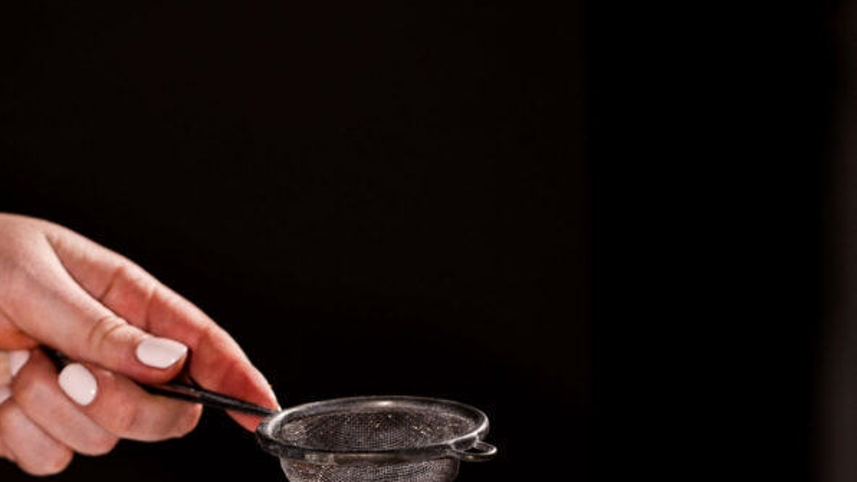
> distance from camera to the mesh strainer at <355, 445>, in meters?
Maybe 0.785 m.
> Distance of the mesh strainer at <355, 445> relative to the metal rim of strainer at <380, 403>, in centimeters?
Somewhere around 1.6 cm.
